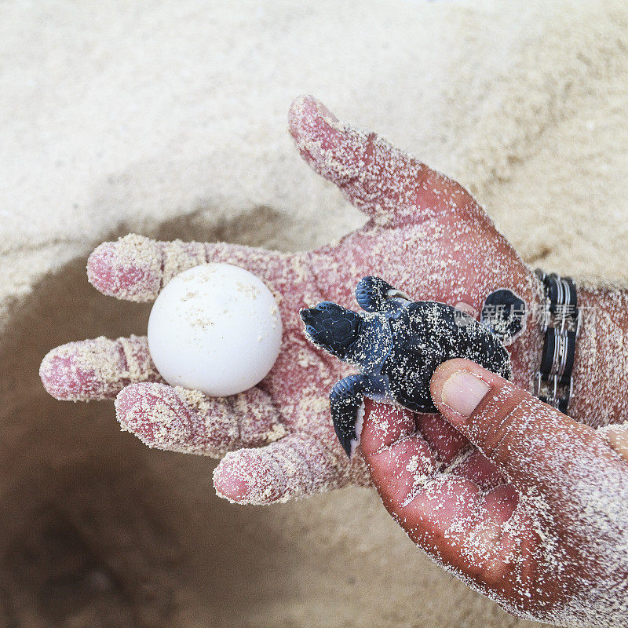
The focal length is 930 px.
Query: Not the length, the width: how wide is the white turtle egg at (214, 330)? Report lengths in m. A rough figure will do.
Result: 0.05
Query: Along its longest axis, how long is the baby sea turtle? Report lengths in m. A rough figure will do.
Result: 0.07
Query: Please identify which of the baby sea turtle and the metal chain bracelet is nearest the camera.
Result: baby sea turtle
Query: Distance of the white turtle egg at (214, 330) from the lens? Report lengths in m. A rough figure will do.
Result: 0.32
